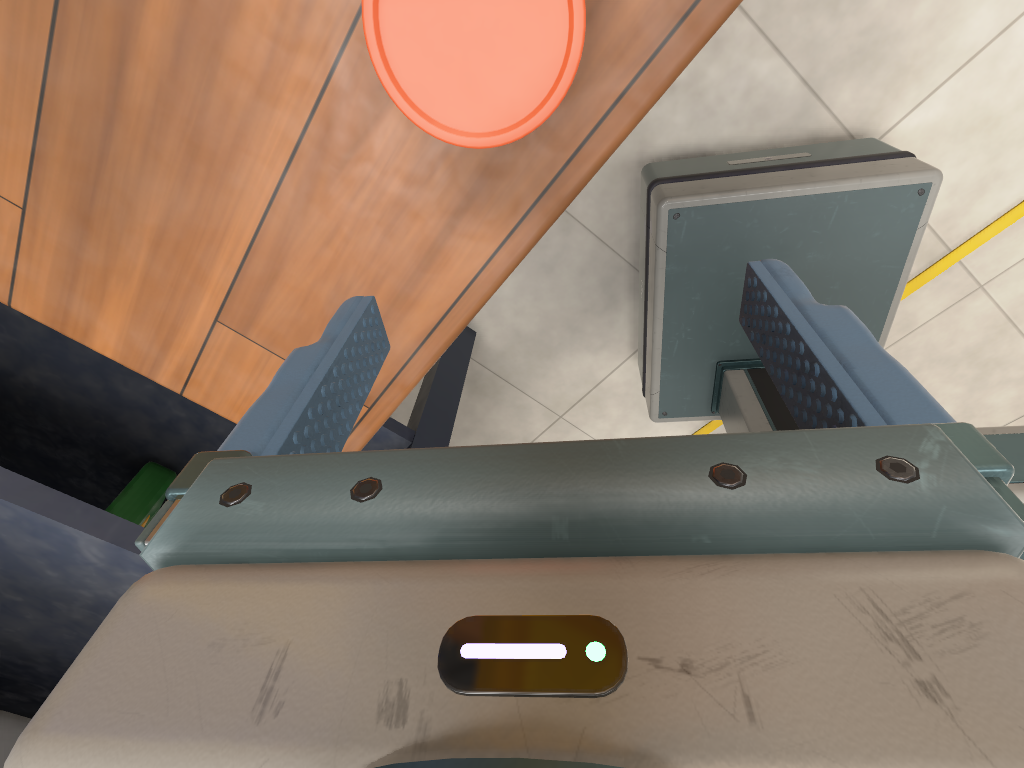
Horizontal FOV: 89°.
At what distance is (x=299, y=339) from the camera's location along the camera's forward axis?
0.420 meters

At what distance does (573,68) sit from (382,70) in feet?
0.275

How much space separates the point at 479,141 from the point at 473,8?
1.99 inches

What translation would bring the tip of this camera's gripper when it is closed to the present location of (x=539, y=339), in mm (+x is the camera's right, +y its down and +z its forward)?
(57, -89, 1159)

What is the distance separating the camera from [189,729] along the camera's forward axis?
51 mm

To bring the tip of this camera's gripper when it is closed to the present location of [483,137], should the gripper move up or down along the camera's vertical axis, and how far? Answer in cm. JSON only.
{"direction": "up", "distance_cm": 9.2}

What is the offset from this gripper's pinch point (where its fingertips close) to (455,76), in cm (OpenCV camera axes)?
(-3.8, -11.3, 6.9)

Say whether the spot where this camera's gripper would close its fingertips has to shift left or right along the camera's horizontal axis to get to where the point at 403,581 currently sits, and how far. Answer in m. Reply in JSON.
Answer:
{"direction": "left", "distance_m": 0.026}

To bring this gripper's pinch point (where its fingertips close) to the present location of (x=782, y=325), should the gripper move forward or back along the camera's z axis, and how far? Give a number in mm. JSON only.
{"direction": "back", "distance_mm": 36}

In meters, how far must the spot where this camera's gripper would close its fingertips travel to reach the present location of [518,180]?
0.201

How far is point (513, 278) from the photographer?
1224 mm

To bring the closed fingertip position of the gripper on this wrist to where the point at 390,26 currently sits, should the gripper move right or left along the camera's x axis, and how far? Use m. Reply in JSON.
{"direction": "left", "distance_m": 0.065}

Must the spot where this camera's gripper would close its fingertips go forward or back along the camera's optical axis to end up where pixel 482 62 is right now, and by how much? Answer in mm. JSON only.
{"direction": "forward", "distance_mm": 65}

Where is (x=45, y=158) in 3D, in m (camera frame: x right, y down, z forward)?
(-0.311, -0.150, 0.346)

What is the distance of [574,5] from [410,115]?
0.083 meters

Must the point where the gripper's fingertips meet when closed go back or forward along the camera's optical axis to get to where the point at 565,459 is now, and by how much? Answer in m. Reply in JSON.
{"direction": "back", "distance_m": 0.086}

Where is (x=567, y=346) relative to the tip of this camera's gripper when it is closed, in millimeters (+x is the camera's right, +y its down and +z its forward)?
(129, -72, 1165)

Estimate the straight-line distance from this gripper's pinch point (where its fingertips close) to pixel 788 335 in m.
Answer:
0.066

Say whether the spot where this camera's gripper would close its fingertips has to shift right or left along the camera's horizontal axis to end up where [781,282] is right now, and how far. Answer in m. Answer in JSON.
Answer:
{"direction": "right", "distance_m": 0.056}

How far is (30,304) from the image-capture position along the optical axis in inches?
16.48
